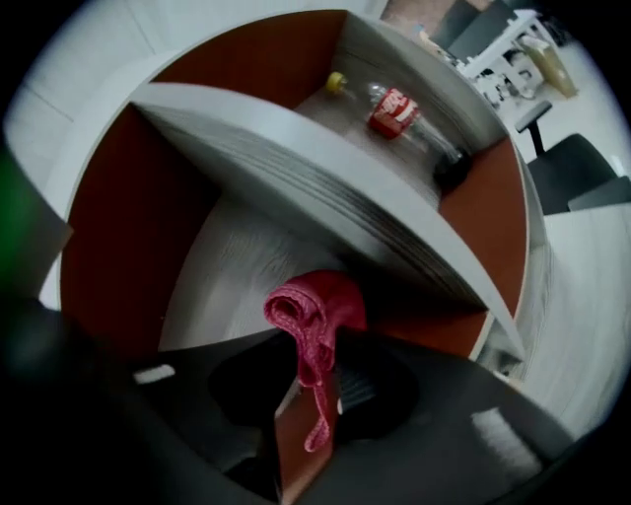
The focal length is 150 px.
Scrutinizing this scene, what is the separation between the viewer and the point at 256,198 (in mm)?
104

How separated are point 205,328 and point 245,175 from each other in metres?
0.19

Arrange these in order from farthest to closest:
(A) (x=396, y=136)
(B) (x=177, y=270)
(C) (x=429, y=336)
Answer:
(A) (x=396, y=136) > (B) (x=177, y=270) > (C) (x=429, y=336)

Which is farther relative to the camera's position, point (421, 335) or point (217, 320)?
point (217, 320)

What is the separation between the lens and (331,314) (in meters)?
0.09

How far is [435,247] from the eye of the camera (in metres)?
0.04

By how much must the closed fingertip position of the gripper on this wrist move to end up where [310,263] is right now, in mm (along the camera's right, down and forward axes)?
(1, -39, 58)

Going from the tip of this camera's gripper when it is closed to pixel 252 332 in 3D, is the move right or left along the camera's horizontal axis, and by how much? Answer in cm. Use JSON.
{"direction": "left", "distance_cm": 6.6}

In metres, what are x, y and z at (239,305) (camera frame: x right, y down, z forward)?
(-0.087, 0.061, 0.154)

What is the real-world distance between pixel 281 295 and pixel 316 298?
0.02 m

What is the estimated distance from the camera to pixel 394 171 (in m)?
0.19

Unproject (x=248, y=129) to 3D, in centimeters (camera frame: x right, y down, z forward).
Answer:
(-1.9, -3.4, 3.3)

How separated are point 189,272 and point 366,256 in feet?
0.63

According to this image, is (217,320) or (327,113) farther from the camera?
(327,113)

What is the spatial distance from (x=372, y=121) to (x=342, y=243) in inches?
7.97

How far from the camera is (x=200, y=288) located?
0.487 feet

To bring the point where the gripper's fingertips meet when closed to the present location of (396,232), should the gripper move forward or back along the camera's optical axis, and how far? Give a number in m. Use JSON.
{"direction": "back", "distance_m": 0.063}

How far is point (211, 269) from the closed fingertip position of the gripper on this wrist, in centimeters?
12.5

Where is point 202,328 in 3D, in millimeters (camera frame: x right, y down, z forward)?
(-140, 96, 147)

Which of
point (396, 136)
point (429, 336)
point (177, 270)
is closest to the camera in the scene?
point (429, 336)

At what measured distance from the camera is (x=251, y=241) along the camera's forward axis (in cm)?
15.7

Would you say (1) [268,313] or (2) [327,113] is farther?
(2) [327,113]

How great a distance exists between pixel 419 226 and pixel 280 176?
0.160 feet

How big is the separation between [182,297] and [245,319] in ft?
0.29

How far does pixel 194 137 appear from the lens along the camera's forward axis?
0.05 metres

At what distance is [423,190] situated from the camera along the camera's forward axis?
0.636ft

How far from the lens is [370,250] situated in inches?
2.95
